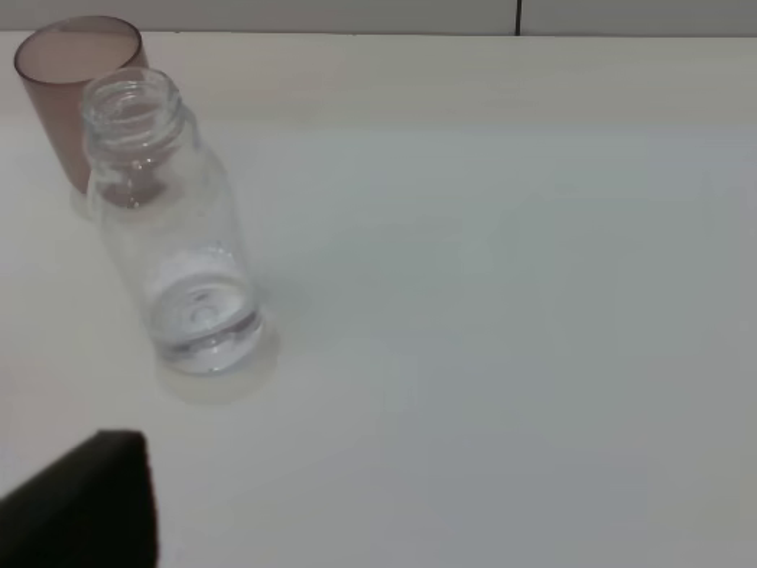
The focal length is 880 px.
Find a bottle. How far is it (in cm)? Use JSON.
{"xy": [159, 192], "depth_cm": 38.4}
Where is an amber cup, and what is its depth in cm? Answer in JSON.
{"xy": [72, 51], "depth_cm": 50.8}
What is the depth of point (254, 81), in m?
0.623
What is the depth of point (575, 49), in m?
0.660
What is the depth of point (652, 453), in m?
0.423
